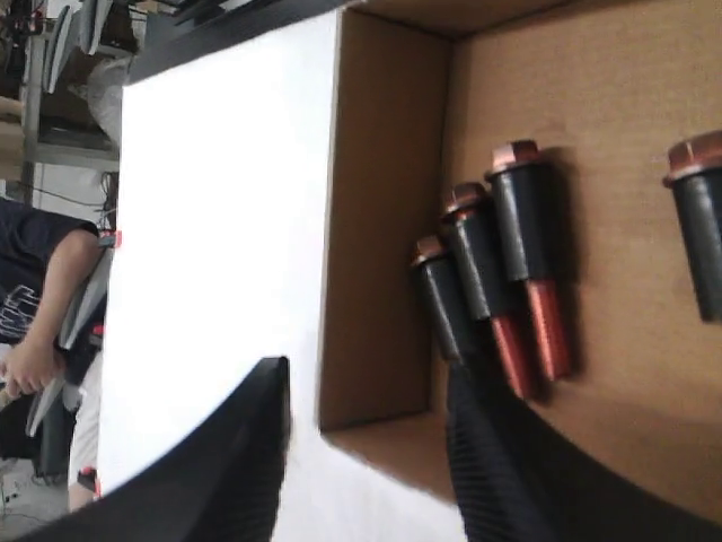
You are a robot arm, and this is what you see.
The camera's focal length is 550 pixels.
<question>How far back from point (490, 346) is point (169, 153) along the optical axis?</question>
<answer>approx. 23.7 centimetres</answer>
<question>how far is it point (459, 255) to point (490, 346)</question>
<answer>approx. 3.3 centimetres</answer>
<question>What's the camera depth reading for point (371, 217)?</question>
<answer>approx. 20.5 centimetres</answer>
